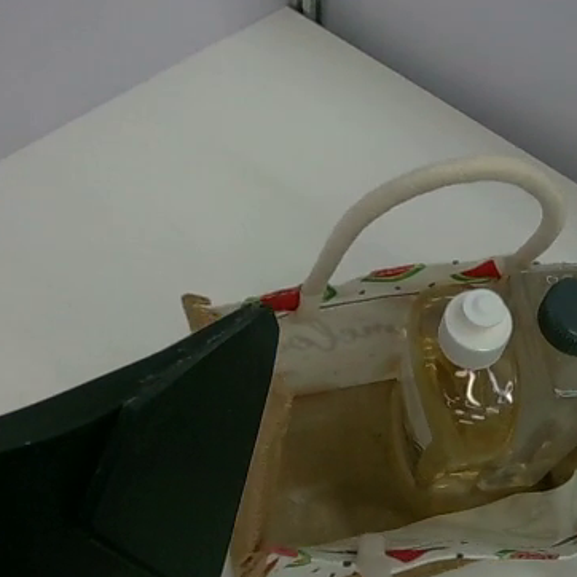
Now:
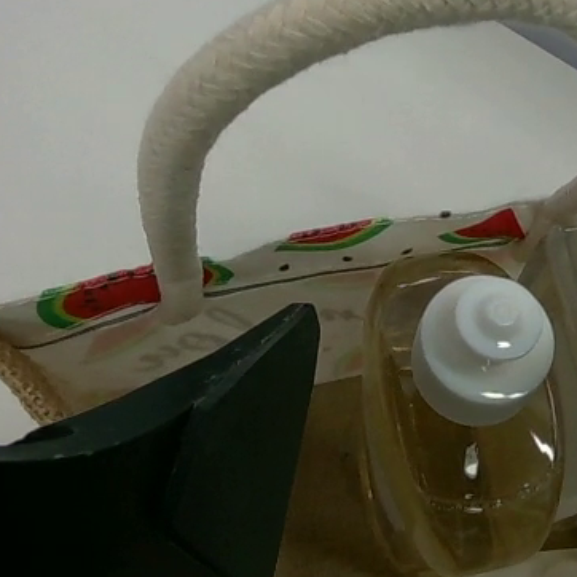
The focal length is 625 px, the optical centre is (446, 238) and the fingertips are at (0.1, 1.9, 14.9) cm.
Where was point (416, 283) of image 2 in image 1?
[436, 301]
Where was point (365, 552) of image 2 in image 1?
[393, 496]
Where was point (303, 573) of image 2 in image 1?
[351, 509]
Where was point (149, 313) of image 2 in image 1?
[286, 317]
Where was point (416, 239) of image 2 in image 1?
[438, 277]
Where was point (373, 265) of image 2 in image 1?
[411, 293]
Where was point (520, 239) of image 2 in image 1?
[497, 279]
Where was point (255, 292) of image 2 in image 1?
[344, 307]
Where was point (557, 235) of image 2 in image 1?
[517, 275]
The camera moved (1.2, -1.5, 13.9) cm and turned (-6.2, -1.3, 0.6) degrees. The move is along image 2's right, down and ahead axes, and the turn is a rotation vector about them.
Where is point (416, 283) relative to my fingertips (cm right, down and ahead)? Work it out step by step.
In image 1: (436, 301)
Lens distortion: small
Without the rotation = (436, 301) rotated by (6.2, 1.3, -0.6) degrees = (451, 233)
Parallax in y = 233 - 283 = -50 px
Pixels from centre = 233 - 238 = -5 px
Depth = (focal length · move down - pixels from centre · move ahead) / parallax = (625 · (-1.5) - (-5) · 13.9) / (-50) = (-937.5 - (-69.5)) / (-50) = -868 / (-50) = 17.4 cm
Right of the camera = (x - centre x) · depth / focal length = (416 - 446) · 17.4 / 625 = -0.8 cm
Down from the camera = (y - centre y) · depth / focal length = (283 - 238) · 17.4 / 625 = 1.3 cm
From the fingertips = (right, down, depth) - fingertips = (-0.8, 1.3, 17.4) - (0.1, 1.9, 14.9) = (-0.9, -0.6, 2.5) cm
Would closing now pinch that exact spot? no
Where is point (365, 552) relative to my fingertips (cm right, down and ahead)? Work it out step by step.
In image 1: (393, 496)
Lens distortion: small
Without the rotation = (393, 496) rotated by (6.2, 1.3, -0.6) degrees = (411, 420)
Parallax in y = 420 - 552 = -132 px
Pixels from centre = 420 - 238 = 182 px
Depth = (focal length · move down - pixels from centre · move ahead) / parallax = (625 · (-1.5) - 182 · 13.9) / (-132) = (-937.5 - 2529.8) / (-132) = -3467.3 / (-132) = 26.3 cm
Right of the camera = (x - centre x) · depth / focal length = (365 - 446) · 26.3 / 625 = -3.4 cm
Down from the camera = (y - centre y) · depth / focal length = (552 - 238) · 26.3 / 625 = 13.2 cm
From the fingertips = (right, down, depth) - fingertips = (-3.4, 13.2, 26.3) - (0.1, 1.9, 14.9) = (-3.5, 11.3, 11.4) cm
Would closing now pinch that exact spot? no
